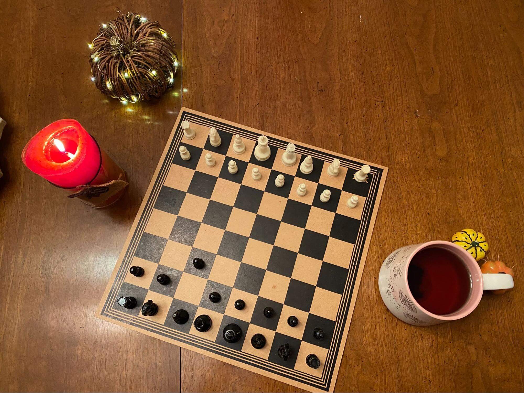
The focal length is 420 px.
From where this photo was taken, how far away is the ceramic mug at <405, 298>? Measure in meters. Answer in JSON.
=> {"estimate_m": 0.474}
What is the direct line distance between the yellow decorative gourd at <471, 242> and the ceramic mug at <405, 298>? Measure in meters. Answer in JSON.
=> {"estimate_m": 0.142}
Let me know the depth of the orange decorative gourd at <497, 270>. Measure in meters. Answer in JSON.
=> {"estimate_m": 0.530}
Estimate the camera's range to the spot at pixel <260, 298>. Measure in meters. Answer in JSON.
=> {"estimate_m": 0.545}
